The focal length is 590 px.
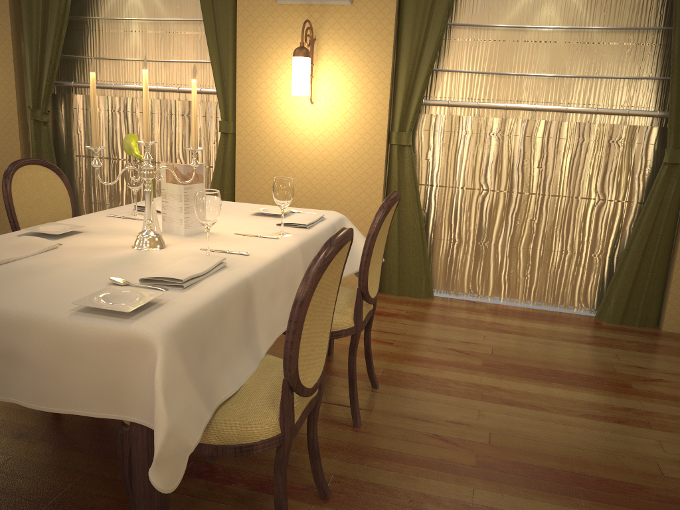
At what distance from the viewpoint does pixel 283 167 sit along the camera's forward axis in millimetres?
4131

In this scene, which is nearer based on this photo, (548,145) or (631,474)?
(631,474)

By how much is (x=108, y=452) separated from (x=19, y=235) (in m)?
0.85

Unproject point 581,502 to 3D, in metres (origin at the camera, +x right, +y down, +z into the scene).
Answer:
(0.83, 0.85, 2.02)

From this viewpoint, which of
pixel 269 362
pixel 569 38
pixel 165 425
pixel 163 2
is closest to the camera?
pixel 165 425

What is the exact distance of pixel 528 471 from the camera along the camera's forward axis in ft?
7.14

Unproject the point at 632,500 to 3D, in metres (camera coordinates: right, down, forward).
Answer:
(1.01, 0.85, 2.04)

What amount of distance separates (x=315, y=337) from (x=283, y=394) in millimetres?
192

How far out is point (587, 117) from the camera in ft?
12.4

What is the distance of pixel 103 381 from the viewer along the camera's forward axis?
54.8 inches

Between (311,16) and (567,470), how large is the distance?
3.07 metres

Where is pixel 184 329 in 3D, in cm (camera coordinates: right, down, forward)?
(-38, 18, 143)

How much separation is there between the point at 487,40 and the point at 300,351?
9.99 ft

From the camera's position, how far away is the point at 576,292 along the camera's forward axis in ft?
13.1

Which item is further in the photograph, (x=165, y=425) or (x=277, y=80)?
(x=277, y=80)

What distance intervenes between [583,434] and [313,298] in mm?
1587

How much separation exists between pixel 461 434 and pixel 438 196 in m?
2.03

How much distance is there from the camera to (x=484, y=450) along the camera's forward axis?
7.53ft

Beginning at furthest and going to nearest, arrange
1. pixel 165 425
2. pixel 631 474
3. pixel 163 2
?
pixel 163 2, pixel 631 474, pixel 165 425

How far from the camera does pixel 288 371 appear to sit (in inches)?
57.9

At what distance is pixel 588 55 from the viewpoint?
370cm

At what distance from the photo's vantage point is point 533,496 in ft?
6.67
